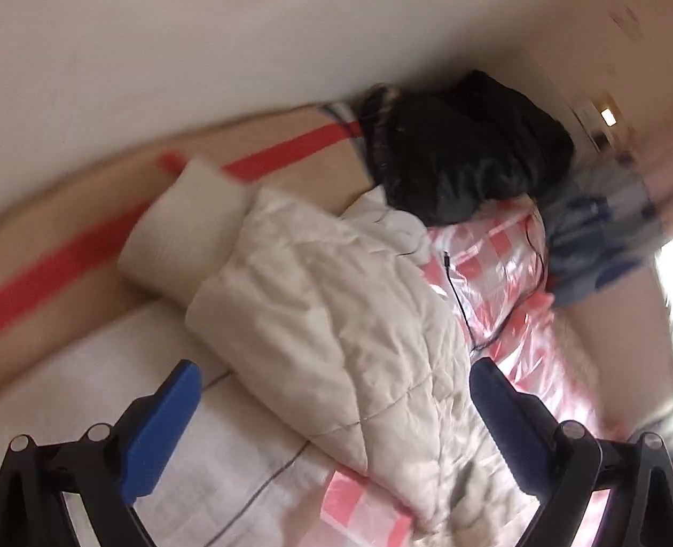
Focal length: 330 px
Between the surface at column 577, row 76 and the surface at column 315, row 76, the one more in the foreground is the surface at column 315, row 76.
Looking at the surface at column 433, row 241 and the surface at column 537, row 251, the camera sits closer to the surface at column 433, row 241.
The surface at column 279, row 12 is at a depth of 7.2 inches.
